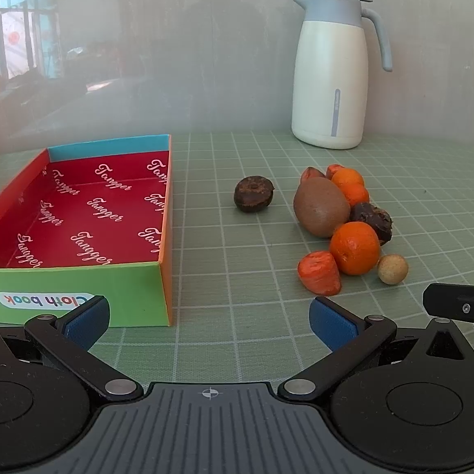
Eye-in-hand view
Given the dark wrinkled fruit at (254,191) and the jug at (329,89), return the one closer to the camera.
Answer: dark wrinkled fruit
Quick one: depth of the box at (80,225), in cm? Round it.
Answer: 30
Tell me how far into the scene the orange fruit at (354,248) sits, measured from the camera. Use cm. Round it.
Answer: 21
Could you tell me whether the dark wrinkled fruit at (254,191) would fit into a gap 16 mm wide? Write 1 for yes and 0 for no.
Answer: 0
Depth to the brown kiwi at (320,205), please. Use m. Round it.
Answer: 0.25
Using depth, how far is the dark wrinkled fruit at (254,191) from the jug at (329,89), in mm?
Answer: 245
